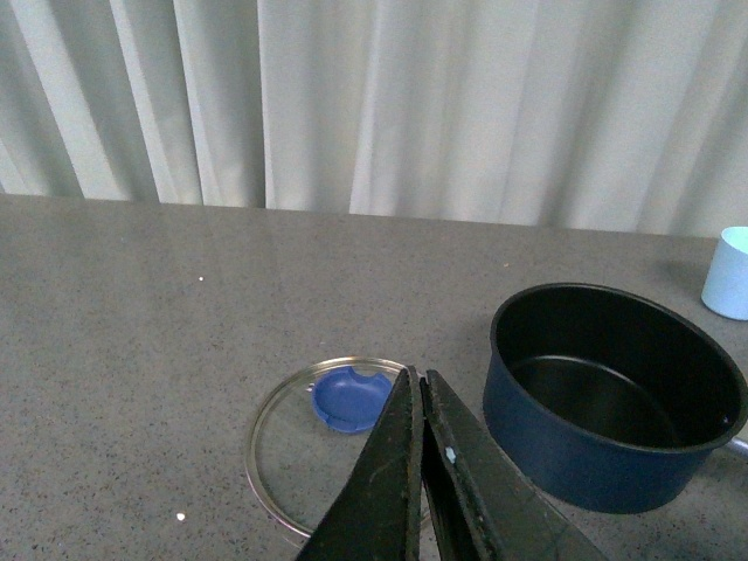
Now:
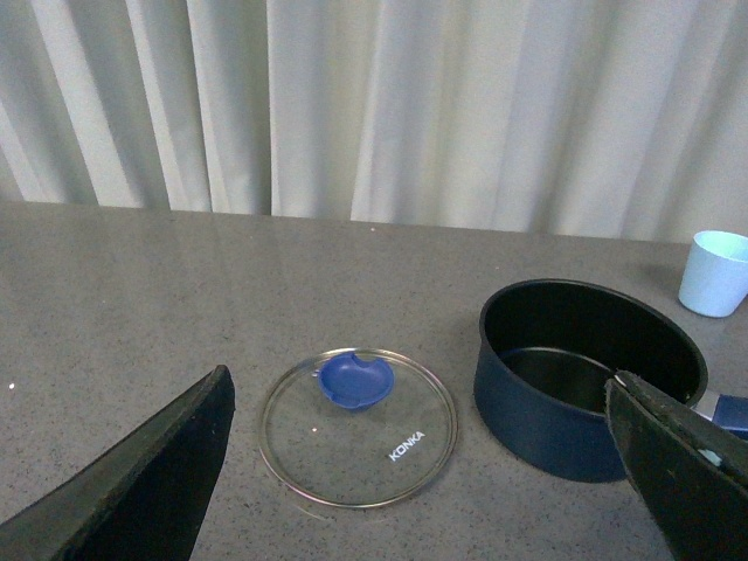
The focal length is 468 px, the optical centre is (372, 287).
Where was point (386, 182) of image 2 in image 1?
[387, 174]
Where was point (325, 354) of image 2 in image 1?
[321, 365]
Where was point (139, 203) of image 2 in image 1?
[126, 196]
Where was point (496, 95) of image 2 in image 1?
[505, 79]
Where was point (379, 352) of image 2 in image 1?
[379, 362]
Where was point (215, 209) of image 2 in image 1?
[206, 202]
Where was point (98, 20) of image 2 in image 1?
out of view
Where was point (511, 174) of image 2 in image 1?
[520, 165]
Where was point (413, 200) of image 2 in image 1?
[415, 192]
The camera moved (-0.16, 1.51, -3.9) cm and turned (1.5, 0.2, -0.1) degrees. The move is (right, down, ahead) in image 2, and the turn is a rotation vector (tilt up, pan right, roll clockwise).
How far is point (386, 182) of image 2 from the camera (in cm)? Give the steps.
Same point in image 1: (387, 174)
Lens distortion: small
With the camera's turn undone = (387, 174) rotated by (-1.5, -0.2, 0.1) degrees = (385, 187)
Shift in y = 187 - 182 = 5 px, too small to triangulate
Estimated depth: about 70.8 cm
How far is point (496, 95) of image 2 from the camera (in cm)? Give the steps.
Same point in image 1: (505, 79)
Lens distortion: small
With the camera's turn undone = (505, 79) rotated by (-1.5, -0.2, 0.1) degrees = (502, 94)
Shift in x = 502 - 496 = 6 px, too small to triangulate
Estimated depth: about 61.9 cm
